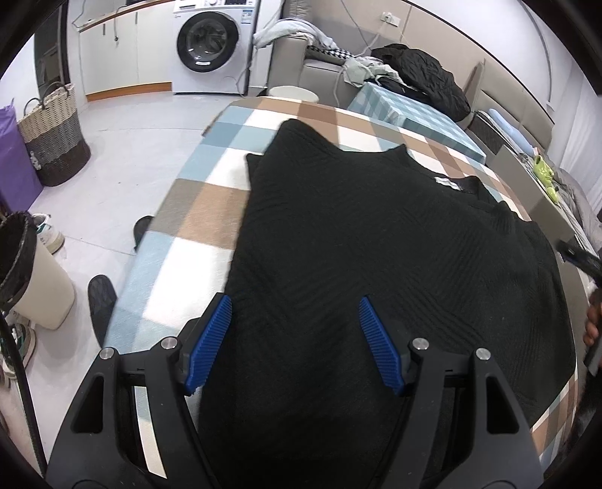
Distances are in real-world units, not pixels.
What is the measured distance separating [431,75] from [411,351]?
2183 millimetres

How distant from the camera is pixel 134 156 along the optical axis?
1.094 m

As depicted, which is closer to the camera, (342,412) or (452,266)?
(342,412)

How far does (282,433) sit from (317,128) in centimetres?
39.3

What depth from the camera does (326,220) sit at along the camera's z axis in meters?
0.187

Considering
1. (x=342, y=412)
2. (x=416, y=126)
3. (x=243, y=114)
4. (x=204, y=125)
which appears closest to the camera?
(x=342, y=412)

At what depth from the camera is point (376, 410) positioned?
10.0 cm

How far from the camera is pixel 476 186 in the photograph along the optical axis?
1.139ft

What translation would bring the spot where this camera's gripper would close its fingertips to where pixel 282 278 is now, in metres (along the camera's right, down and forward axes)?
(-0.007, -0.008, 0.018)

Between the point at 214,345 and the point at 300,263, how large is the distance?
86mm

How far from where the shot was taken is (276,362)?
0.114m

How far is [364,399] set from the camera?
0.105 metres

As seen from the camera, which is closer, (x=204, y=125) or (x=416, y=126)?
(x=416, y=126)

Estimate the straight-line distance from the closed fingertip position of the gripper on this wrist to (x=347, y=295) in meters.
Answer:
0.044

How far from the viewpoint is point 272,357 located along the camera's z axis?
115 millimetres

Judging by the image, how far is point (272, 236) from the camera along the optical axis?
0.537 feet

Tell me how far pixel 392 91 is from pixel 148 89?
2348 mm

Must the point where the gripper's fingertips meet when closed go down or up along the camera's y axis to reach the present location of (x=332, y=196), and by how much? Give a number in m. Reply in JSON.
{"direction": "up", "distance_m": 0.071}

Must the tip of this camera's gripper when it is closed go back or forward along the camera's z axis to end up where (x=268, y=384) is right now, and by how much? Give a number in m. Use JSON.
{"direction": "back", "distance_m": 0.025}

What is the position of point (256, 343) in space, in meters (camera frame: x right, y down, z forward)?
(-0.020, 0.060, 0.118)

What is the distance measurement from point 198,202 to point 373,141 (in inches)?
12.31

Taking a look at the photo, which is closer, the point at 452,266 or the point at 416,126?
the point at 452,266

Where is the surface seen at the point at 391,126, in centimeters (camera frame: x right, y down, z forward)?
(22.3, -25.0, 44.6)

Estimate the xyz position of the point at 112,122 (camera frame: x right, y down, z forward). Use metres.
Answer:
(-1.551, -0.979, 1.336)

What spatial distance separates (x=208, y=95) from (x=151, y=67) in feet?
2.599

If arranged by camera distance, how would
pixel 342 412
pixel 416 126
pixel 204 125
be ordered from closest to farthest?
pixel 342 412 < pixel 416 126 < pixel 204 125

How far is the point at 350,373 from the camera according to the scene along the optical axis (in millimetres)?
115
